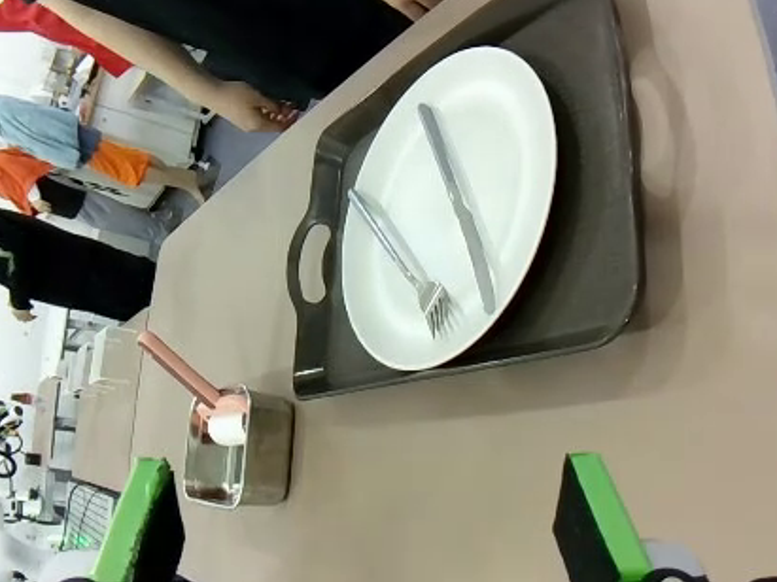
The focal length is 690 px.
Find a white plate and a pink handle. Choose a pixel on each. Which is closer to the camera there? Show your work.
White plate: pixel (484, 91), depth ≈ 51.1 cm
Pink handle: pixel (148, 341), depth ≈ 69.0 cm
Comparison: 51.1 < 69.0
Closer: white plate
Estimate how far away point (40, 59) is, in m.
4.805
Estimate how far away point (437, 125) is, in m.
0.554
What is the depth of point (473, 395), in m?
0.473
